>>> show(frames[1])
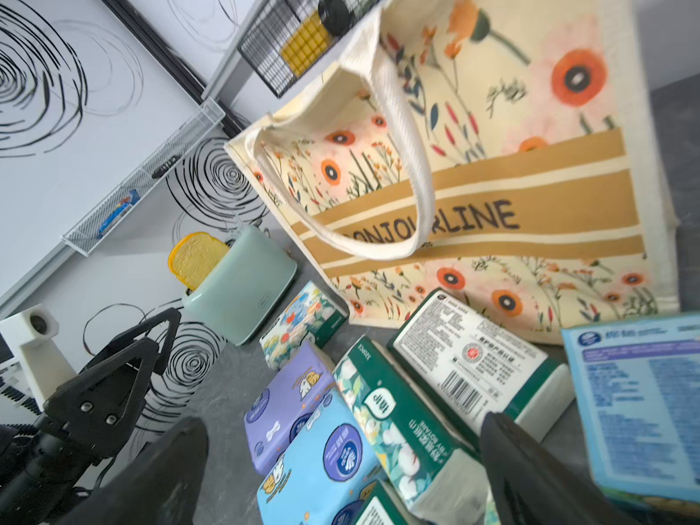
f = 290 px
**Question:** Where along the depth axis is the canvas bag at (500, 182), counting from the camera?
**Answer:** Around 222 mm.

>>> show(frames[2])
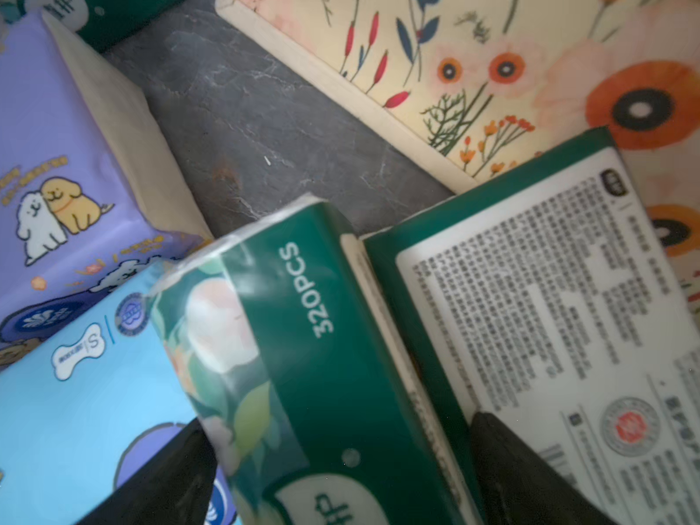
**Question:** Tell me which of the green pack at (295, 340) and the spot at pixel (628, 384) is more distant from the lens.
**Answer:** The spot at pixel (628, 384).

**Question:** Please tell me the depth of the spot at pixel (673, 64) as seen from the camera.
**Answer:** Around 89 mm.

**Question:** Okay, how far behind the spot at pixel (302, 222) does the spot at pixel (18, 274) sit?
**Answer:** Around 38 mm.

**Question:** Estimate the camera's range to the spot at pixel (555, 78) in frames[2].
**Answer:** Around 109 mm.

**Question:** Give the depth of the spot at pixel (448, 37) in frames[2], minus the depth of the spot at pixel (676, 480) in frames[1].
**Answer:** -37 mm.

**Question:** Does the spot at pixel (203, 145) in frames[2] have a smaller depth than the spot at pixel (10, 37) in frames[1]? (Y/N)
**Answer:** Y.

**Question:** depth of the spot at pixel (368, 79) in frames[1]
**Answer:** Around 169 mm.

